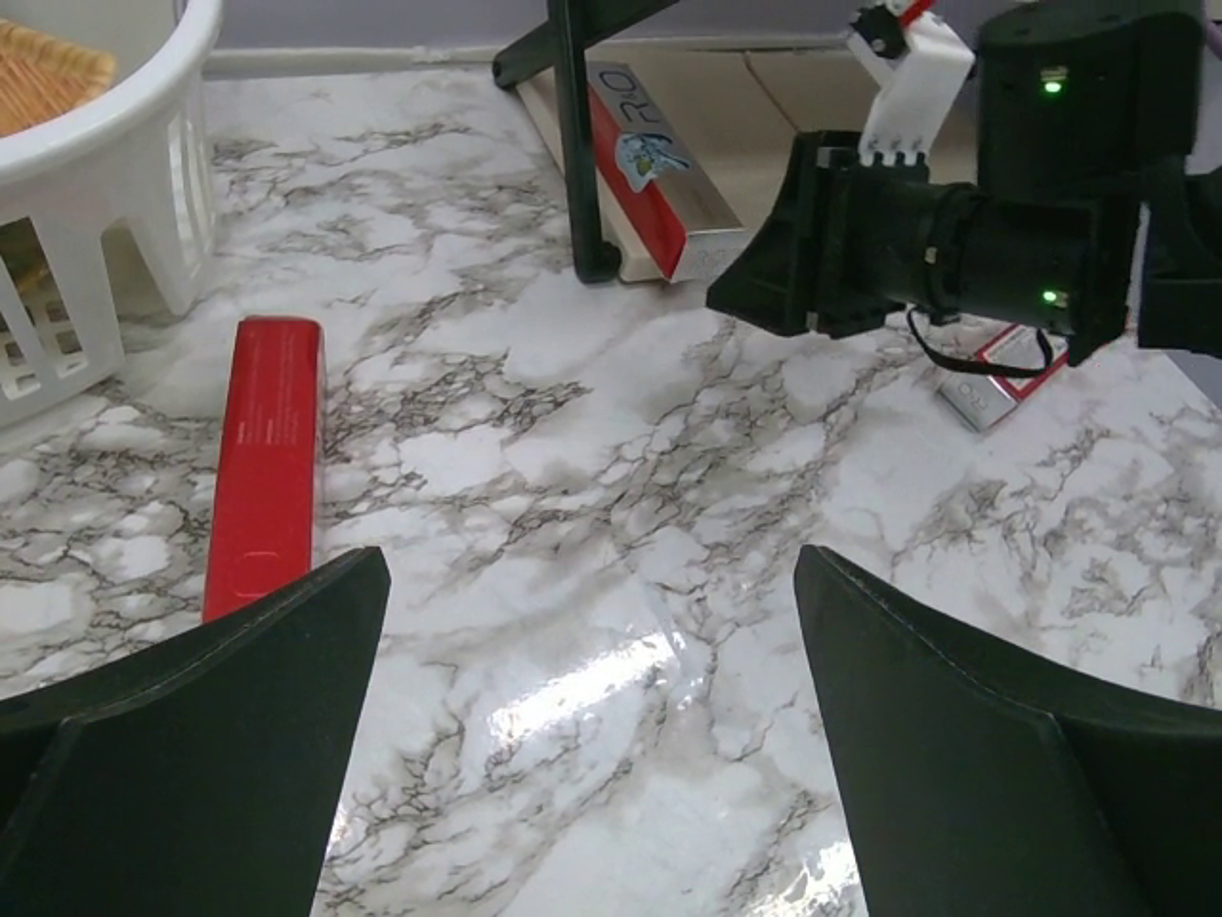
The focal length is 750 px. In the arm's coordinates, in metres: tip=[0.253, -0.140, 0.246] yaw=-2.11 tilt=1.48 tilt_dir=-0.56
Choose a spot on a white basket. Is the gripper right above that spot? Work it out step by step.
White basket: pixel (125, 157)
Spot straight below the gripper: (465, 791)
Gap right in the image ≈ -0.172 m
Gap up in the image ≈ 0.200 m
Image right, in the arm's axes = (cos(yaw), sin(yaw)) = (cos(-2.11), sin(-2.11)) = (-0.513, -0.858)
Image up, in the arm's axes = (-sin(yaw), cos(yaw)) = (0.858, -0.513)
Move = gap right × image right + gap up × image up = -0.172 × (-0.513, -0.858) + 0.200 × (0.858, -0.513) = (0.260, 0.045) m
Target = tip + move = (0.253, -0.140) + (0.260, 0.045) = (0.513, -0.095) m
Distance to move = √(0.260² + 0.045²) = 0.264 m
Lined up (within 0.02 m)? 0.264 ≥ 0.02, so no
